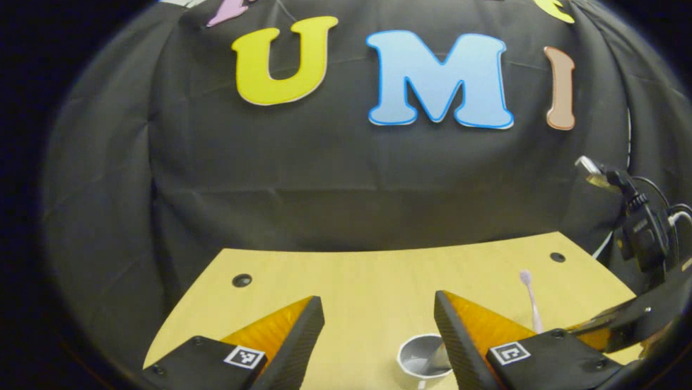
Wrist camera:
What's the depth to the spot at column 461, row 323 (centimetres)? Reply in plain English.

9.0 cm.

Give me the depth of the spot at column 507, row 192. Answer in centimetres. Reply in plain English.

It's about 54.8 cm away.

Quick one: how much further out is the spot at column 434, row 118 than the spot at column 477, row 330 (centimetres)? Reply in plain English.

I'd say 44.9 cm.

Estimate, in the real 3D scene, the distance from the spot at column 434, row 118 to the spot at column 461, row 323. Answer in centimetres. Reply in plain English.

Around 56.2 cm, point to point.

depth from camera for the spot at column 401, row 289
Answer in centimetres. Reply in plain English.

Roughly 45.4 cm.

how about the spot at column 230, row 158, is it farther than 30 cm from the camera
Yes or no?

yes

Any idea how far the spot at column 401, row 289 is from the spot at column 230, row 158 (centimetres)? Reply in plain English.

Looks like 65.7 cm.

